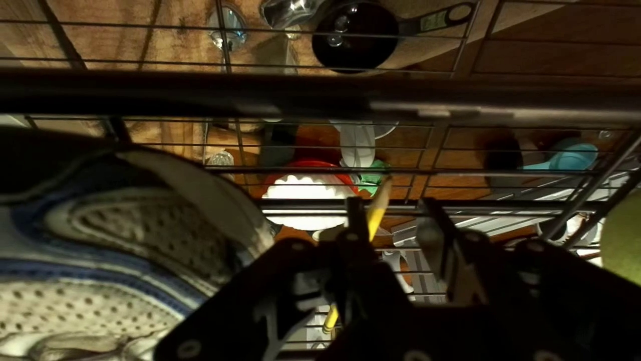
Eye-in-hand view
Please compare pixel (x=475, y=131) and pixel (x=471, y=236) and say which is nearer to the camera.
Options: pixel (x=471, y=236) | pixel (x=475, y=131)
pixel (x=471, y=236)

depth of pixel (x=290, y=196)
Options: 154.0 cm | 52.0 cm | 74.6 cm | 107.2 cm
52.0 cm

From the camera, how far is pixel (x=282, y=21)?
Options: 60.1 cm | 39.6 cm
39.6 cm

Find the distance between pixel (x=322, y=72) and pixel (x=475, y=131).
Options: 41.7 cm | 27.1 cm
27.1 cm

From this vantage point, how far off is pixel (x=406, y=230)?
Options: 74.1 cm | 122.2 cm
74.1 cm

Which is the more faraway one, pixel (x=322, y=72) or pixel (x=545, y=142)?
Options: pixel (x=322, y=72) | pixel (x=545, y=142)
pixel (x=545, y=142)

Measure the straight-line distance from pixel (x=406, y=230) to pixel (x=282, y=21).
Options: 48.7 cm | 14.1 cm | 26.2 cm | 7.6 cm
48.7 cm

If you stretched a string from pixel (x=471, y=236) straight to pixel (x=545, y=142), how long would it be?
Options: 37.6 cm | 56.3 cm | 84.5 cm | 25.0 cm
56.3 cm

